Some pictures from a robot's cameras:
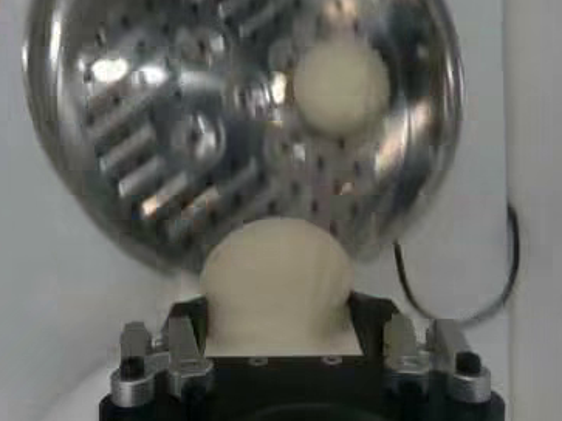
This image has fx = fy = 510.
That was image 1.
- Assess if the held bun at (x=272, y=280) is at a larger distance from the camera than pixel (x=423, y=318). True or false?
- False
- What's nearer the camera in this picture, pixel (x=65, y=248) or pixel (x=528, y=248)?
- Pixel (x=65, y=248)
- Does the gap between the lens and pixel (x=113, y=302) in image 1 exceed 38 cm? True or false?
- True
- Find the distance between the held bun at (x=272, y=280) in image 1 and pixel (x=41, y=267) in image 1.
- ~34.9 cm
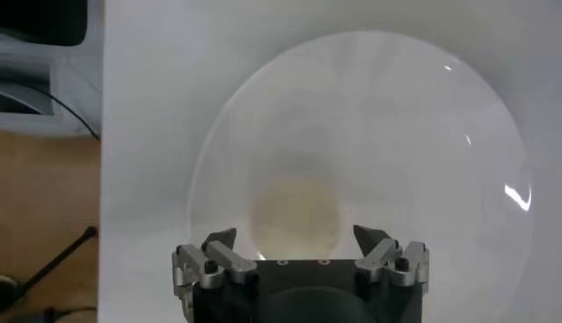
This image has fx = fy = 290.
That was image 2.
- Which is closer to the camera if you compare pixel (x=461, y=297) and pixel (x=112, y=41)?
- Pixel (x=112, y=41)
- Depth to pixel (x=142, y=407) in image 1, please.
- ~14.4 cm
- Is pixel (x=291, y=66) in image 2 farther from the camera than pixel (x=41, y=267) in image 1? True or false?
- False
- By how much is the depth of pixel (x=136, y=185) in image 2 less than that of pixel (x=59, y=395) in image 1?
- 23.1 cm
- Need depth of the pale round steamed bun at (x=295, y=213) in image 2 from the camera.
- ~26.0 cm
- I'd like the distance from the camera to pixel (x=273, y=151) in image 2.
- ~24.9 cm
